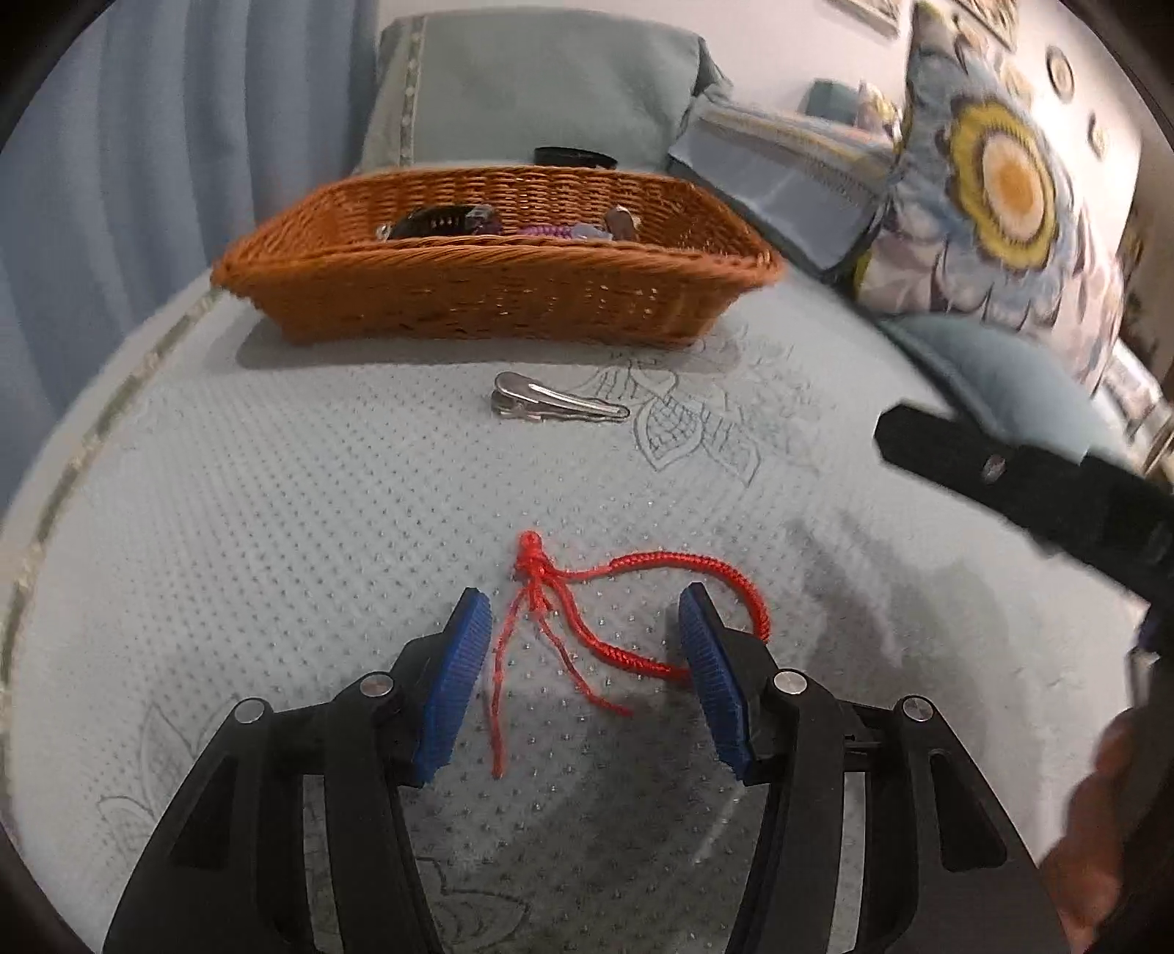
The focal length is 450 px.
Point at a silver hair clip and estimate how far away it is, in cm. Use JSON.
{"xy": [554, 399], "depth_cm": 18.0}
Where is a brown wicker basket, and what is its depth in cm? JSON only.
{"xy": [500, 287], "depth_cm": 18.5}
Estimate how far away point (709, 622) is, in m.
0.095
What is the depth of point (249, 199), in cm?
46.6
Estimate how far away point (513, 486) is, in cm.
15.7
